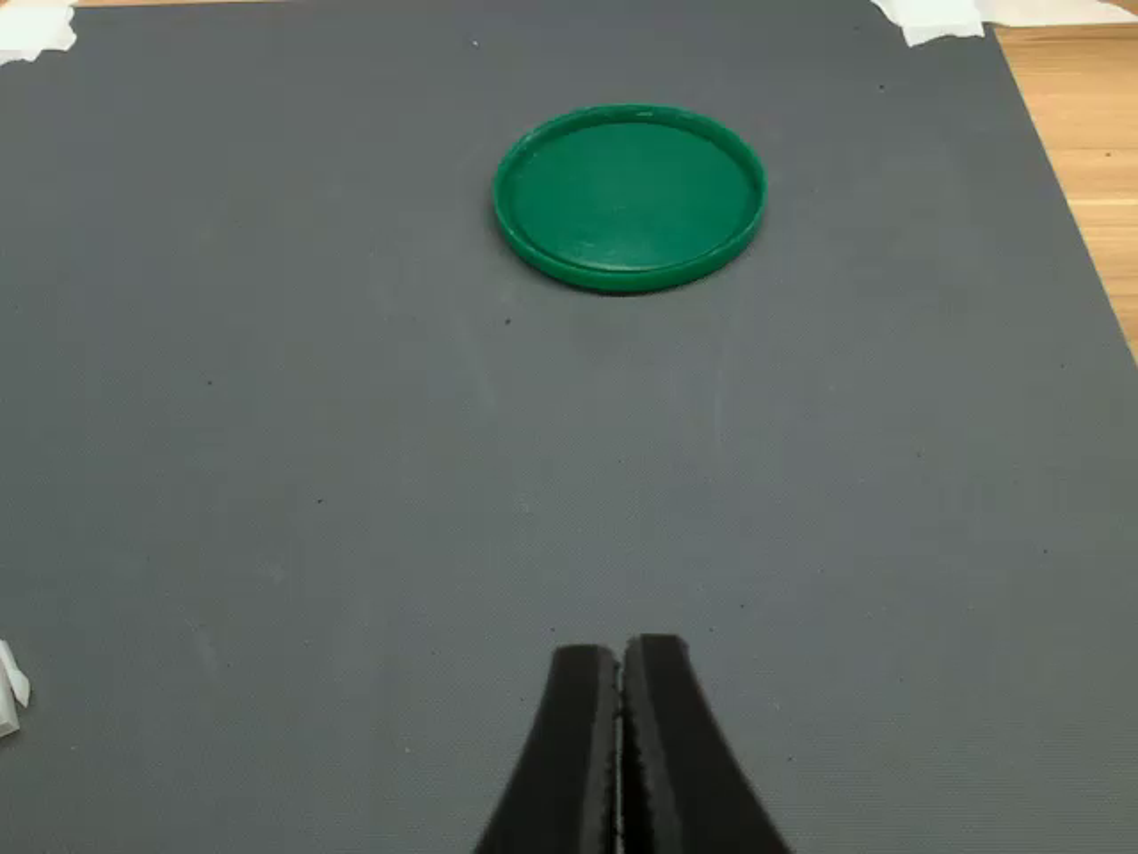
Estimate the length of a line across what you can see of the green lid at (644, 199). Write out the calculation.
Actual size ≈ 8.6 cm
Edges: (495, 199), (763, 199)
Size in the image = 763 - 495 = 268 px
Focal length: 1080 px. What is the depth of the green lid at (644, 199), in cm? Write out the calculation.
Distance = focal length · actual size / size in the image = 1080 · 8.6 / 268 = 34.7 cm
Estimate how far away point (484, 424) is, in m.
0.297
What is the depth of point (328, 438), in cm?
29.6
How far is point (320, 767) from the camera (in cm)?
23.6
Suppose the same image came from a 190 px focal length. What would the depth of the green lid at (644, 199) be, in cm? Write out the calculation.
Distance = focal length · actual size / size in the image = 190 · 8.6 / 268 = 6.1 cm
